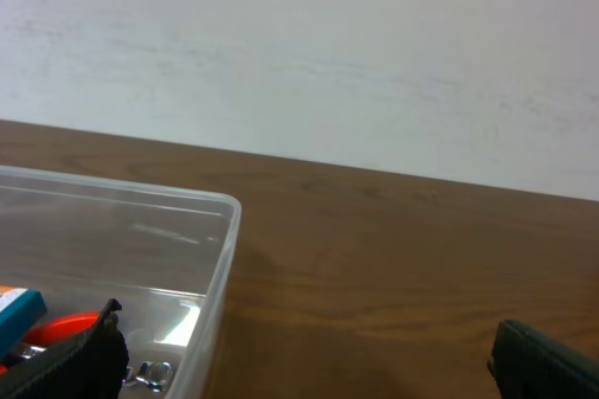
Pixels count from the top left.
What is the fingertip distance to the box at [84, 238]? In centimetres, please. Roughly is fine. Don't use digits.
twenty-eight centimetres
